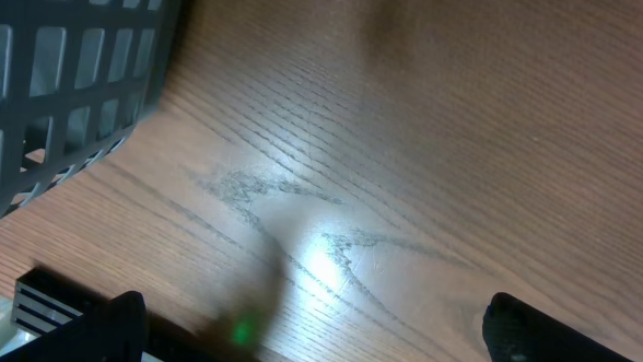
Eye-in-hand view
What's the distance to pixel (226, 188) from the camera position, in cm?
27.1 centimeters, roughly.
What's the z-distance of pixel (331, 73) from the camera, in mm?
I'd say 232 millimeters.
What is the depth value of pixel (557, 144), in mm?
Approximately 227 millimeters.
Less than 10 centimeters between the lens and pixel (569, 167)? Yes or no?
No.
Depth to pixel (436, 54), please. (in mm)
Somewhere near 219 millimeters.
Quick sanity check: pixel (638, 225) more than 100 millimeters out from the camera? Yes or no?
Yes.
